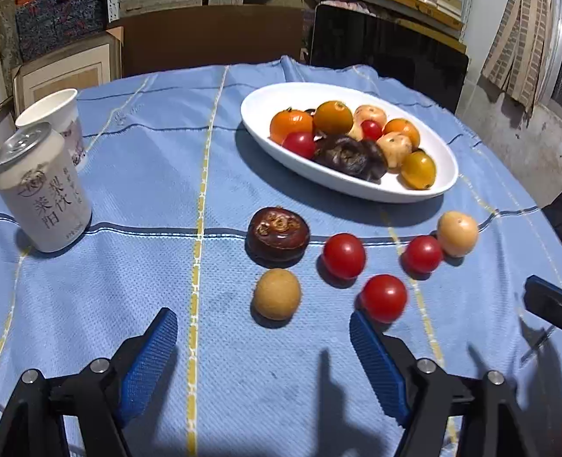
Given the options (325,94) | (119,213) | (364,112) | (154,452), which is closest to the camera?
(154,452)

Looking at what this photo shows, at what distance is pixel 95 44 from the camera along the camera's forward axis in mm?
764

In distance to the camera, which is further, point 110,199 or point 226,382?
point 110,199

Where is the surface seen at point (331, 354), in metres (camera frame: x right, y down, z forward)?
(0.031, 0.074, 0.144)

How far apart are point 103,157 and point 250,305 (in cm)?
23.7

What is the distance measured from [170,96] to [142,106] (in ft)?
0.168

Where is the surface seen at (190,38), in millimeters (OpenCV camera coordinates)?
(-388, -869, 935)

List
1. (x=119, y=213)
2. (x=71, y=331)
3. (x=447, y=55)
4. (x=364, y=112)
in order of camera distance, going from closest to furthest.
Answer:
1. (x=71, y=331)
2. (x=119, y=213)
3. (x=364, y=112)
4. (x=447, y=55)

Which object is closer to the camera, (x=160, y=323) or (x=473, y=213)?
(x=160, y=323)

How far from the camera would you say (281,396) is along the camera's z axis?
12.4cm

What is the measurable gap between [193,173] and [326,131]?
13.0cm

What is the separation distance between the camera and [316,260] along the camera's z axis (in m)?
0.187

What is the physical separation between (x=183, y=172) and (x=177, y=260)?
0.326 feet

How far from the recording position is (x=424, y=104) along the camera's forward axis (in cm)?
49.5

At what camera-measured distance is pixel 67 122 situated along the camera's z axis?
7.19 inches

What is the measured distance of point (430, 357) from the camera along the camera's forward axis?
0.146 metres

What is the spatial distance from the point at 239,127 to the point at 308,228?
186mm

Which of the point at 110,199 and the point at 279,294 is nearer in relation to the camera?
the point at 279,294

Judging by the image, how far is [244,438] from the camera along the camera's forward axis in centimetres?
10.5

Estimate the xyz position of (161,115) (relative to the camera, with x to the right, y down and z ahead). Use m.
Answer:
(-0.162, -0.159, 0.320)

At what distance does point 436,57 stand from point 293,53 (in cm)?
93.3

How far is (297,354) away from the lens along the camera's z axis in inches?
5.58

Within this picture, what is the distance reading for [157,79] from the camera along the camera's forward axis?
42.9cm
